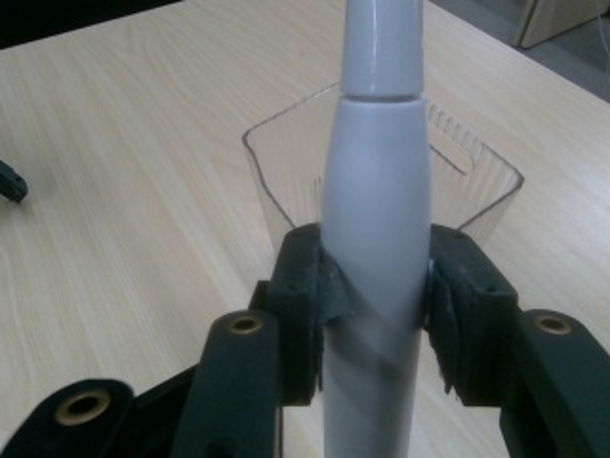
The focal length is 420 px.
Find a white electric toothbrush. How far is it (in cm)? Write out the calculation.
Pixel: (376, 201)
Edge pixels: (323, 229), (429, 229)
Span in pixels = 429 − 323 = 106 px
Physical span ≈ 2.3 cm
Distance = focal length × physical span ÷ span in pixels = 420 × 2.3 ÷ 106 = 9.1 cm
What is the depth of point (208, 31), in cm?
48.2
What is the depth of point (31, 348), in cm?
25.2
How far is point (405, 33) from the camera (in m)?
0.078
